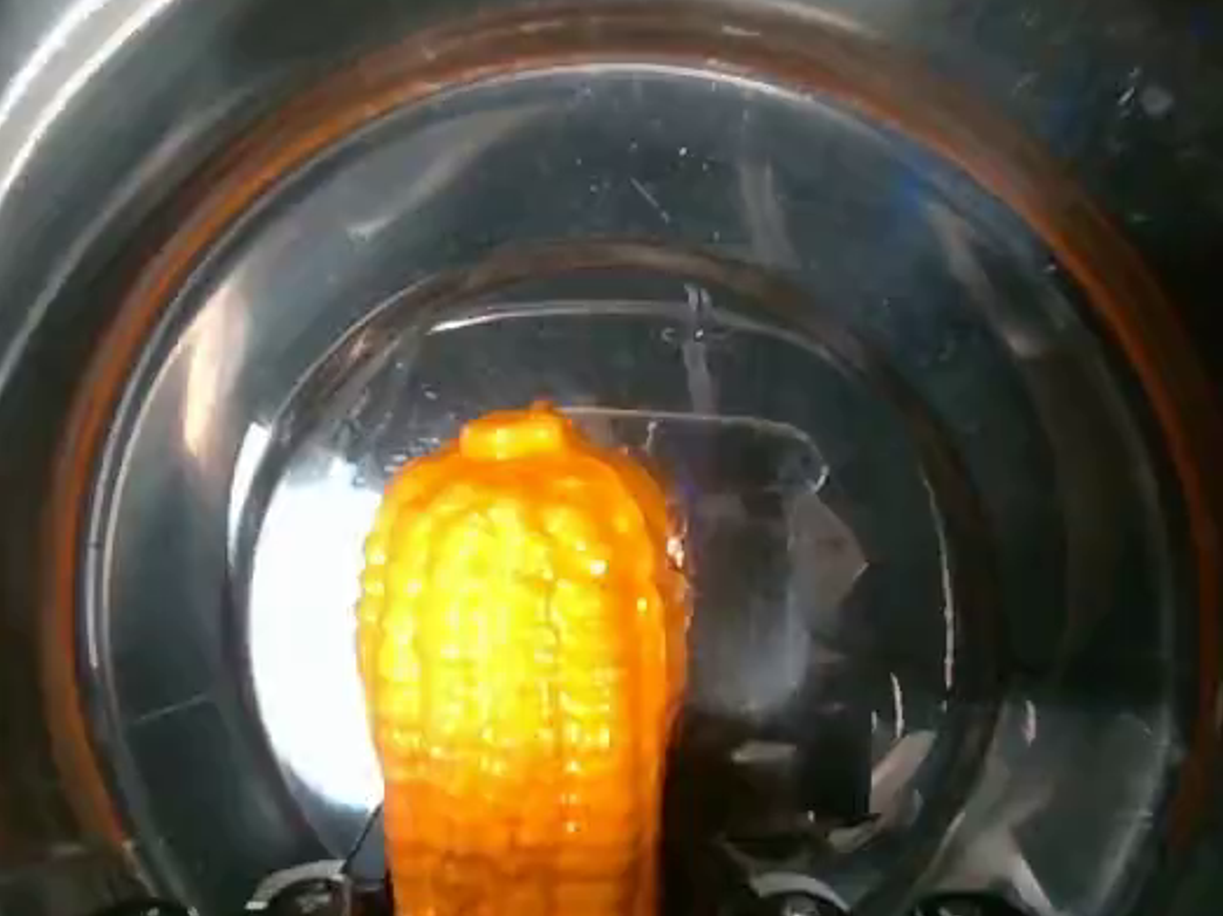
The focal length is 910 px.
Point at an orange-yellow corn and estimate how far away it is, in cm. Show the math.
Location: (518, 682)
Edges: (371, 729), (673, 729)
Size in pixels = 673 - 371 = 302 px
Physical size ≈ 3.8 cm
Depth = focal length * physical size / size in pixels = 910 * 3.8 / 302 = 11.5 cm
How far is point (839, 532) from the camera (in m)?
0.16
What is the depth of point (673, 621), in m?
0.12
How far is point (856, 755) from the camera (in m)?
0.16
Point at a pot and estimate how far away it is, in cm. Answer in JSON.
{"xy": [1060, 352], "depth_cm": 15.8}
